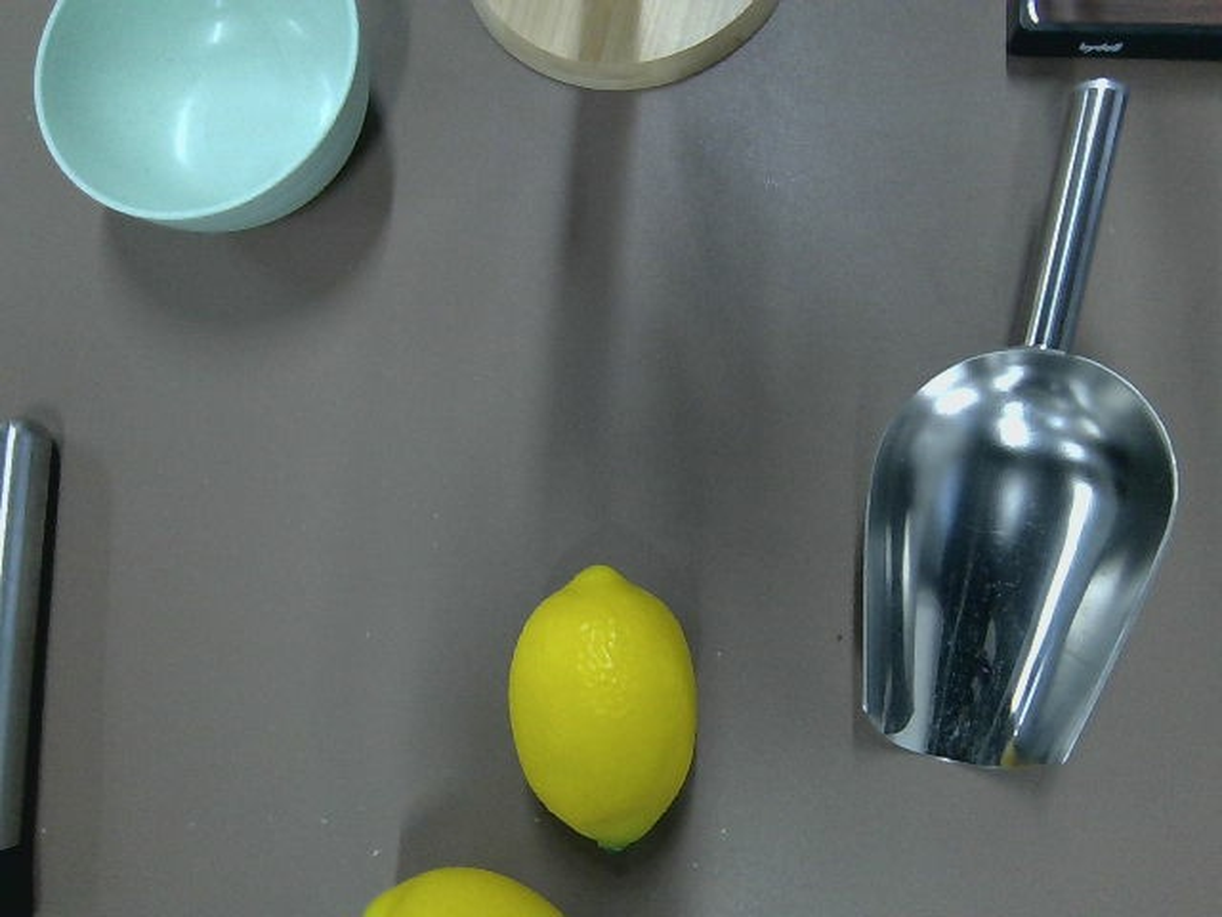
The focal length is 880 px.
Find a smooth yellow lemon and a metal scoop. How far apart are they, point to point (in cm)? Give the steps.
Smooth yellow lemon: at (600, 673), depth ≈ 28.1 cm
Metal scoop: at (1020, 511), depth ≈ 30.6 cm
Gap across the image ≈ 15.4 cm
Depth gap = 30.6 - 28.1 = 2.5 cm
Total distance = √(gap across the image² + depth gap²) = √(15.4² + 2.5²) = 15.6 cm
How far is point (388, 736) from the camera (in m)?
0.349
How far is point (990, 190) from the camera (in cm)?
35.3
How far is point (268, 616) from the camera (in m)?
0.363
